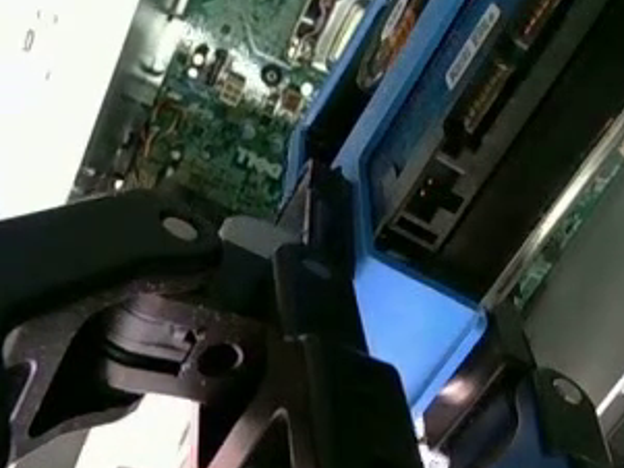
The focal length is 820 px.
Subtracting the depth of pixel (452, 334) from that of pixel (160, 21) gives 28.9 cm.
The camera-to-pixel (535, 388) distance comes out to 12.0 cm.
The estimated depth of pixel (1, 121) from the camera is 29.8 cm.
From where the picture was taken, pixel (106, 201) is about 10.7 cm away.
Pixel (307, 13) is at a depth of 41.7 cm.
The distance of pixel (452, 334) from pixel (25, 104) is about 21.1 cm.
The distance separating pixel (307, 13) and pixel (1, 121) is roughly 17.4 cm.
